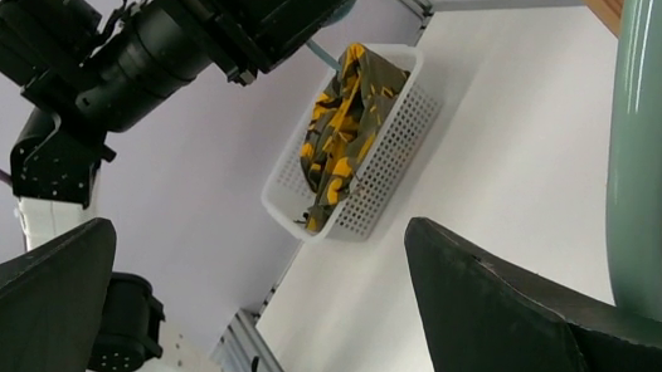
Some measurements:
Measured left/right from the fingertips, the teal rod located at column 645, row 63 sits 7.0 cm right.
The distance between the lens and the teal rod located at column 645, row 63 is 8.6 cm.
